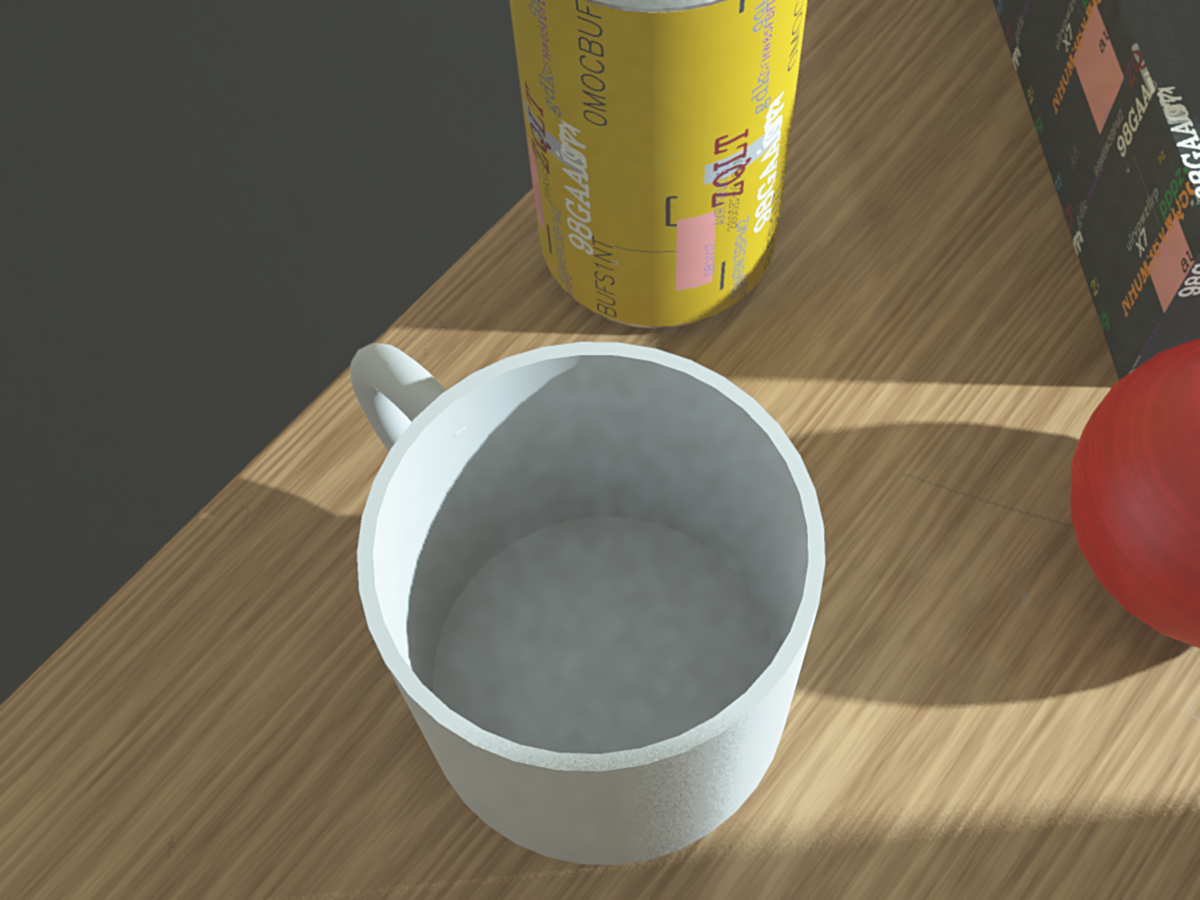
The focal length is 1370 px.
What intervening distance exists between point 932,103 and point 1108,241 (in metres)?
0.077

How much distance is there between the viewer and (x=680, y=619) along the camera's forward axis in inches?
12.96

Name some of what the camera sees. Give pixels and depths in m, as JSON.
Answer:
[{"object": "mug", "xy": [589, 588], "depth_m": 0.334}]

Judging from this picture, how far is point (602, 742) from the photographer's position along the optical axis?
0.316 meters

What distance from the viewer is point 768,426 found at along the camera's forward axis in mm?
266

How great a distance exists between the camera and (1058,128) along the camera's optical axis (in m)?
0.381

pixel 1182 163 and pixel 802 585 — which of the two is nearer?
pixel 802 585

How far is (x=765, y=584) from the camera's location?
1.033 ft

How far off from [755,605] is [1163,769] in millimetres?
99

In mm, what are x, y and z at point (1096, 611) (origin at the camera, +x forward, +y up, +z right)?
(330, -39, 119)

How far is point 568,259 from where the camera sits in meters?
0.357

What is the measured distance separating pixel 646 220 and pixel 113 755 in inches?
7.01

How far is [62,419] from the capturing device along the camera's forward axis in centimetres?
116.2

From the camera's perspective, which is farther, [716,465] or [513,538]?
[513,538]

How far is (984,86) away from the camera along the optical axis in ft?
1.339

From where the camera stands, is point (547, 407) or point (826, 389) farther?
point (826, 389)

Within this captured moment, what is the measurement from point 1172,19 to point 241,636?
27.0 centimetres

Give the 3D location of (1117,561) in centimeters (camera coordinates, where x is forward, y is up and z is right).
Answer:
(29.7, -2.4, 11.2)
